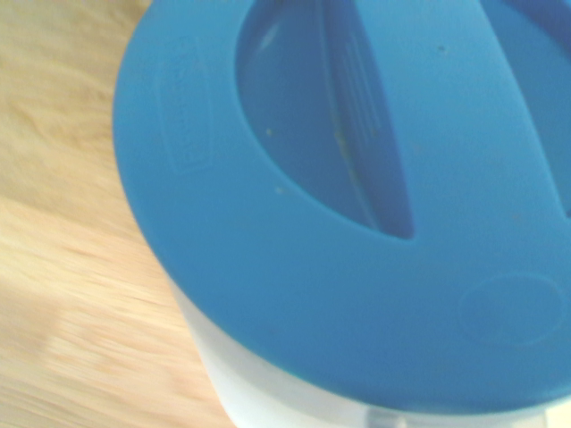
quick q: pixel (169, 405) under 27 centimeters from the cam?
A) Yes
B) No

B)

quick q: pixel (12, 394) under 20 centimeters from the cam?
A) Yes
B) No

B)

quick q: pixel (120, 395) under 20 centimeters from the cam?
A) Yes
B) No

B)

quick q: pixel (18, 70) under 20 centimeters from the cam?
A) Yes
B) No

B)

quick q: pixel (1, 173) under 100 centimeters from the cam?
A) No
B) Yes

B)

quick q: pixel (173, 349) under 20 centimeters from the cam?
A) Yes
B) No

B)

